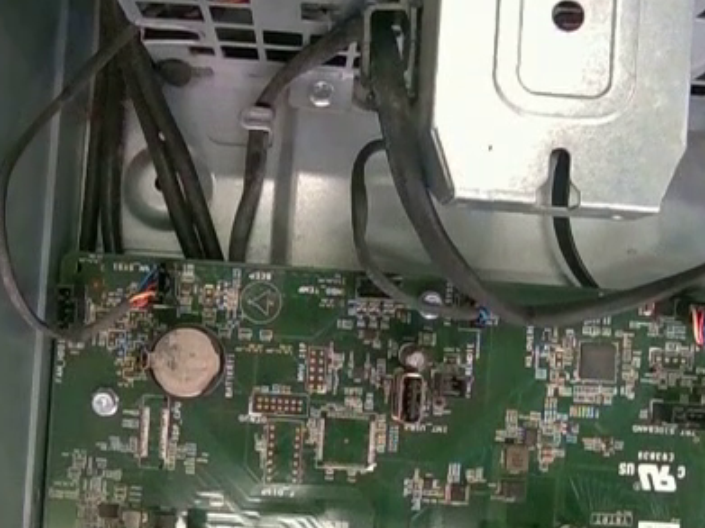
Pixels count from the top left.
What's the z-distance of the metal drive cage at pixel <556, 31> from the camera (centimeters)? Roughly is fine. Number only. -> 14
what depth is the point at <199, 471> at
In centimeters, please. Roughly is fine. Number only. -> 21
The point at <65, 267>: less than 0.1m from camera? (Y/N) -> N
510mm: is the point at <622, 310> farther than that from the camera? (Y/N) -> N
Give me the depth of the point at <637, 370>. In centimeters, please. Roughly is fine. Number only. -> 22
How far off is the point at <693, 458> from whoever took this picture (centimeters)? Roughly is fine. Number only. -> 22
